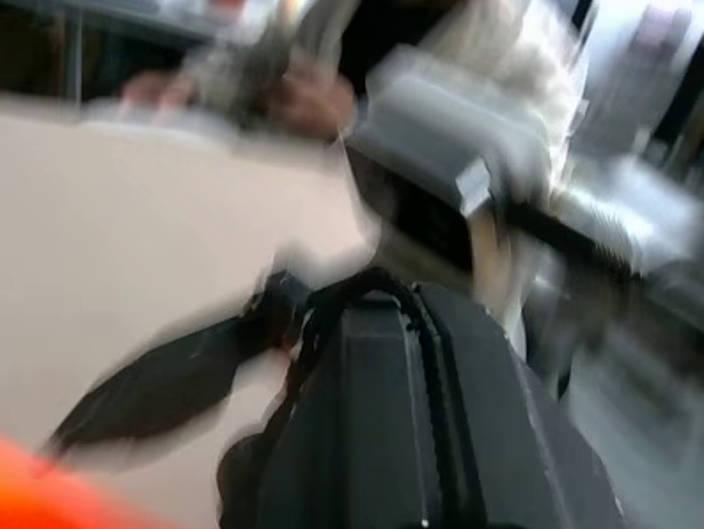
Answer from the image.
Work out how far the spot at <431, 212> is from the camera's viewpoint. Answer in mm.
157 mm
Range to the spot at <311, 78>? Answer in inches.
33.8 in
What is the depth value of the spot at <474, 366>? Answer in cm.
7.0 cm
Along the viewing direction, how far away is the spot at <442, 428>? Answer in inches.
2.6 in
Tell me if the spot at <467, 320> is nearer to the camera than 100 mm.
yes
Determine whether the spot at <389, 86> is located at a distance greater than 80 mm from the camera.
yes
